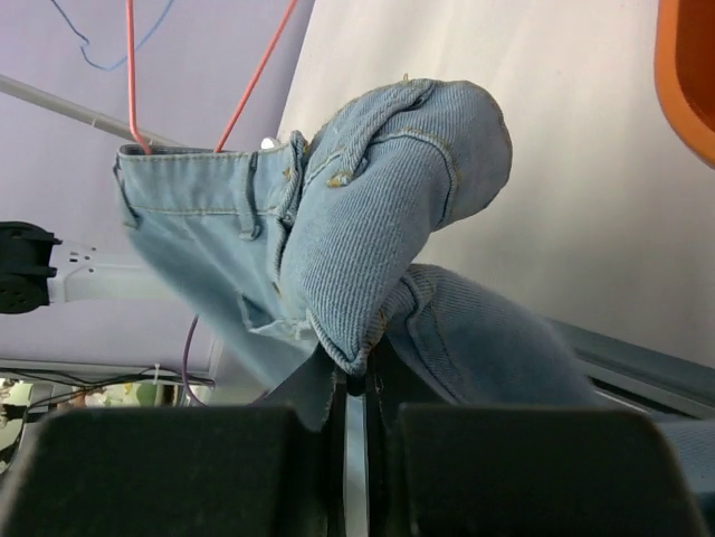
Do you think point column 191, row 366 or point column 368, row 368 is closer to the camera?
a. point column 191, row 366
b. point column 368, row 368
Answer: b. point column 368, row 368
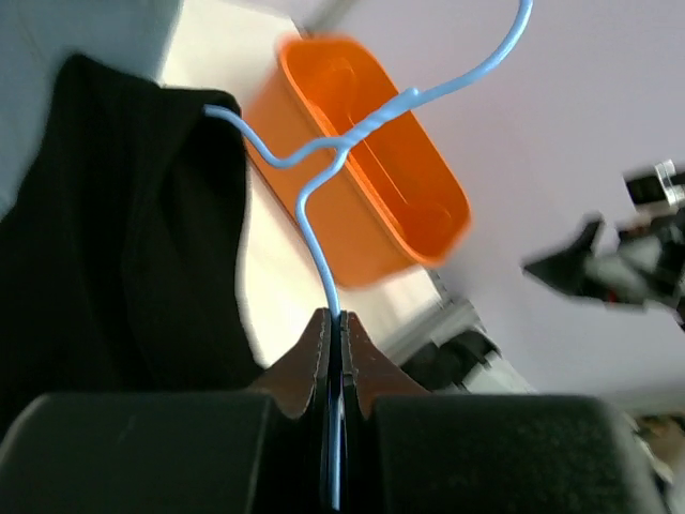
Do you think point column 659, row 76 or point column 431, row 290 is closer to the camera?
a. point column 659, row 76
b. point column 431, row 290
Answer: a. point column 659, row 76
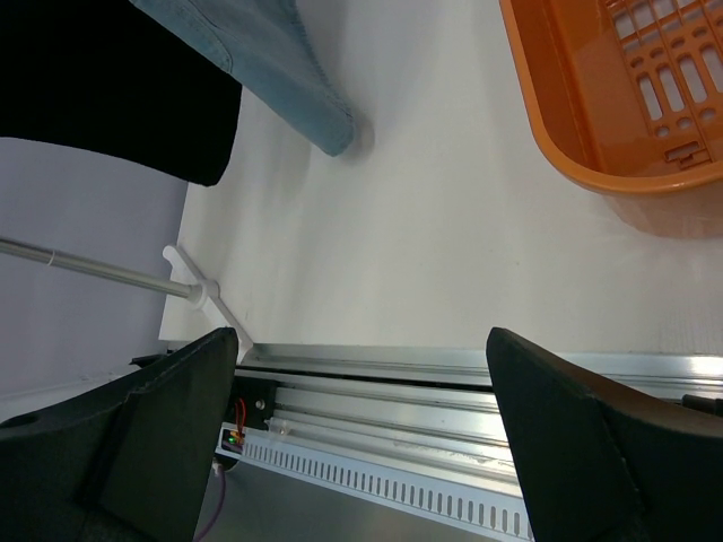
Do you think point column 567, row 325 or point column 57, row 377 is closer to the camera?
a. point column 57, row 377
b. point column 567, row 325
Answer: b. point column 567, row 325
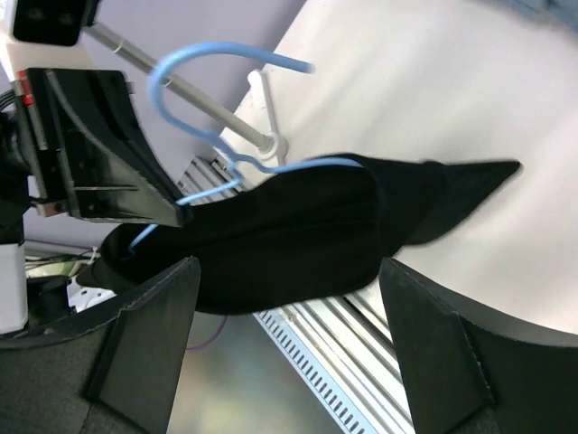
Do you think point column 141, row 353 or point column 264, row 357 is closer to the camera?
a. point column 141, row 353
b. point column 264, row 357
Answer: a. point column 141, row 353
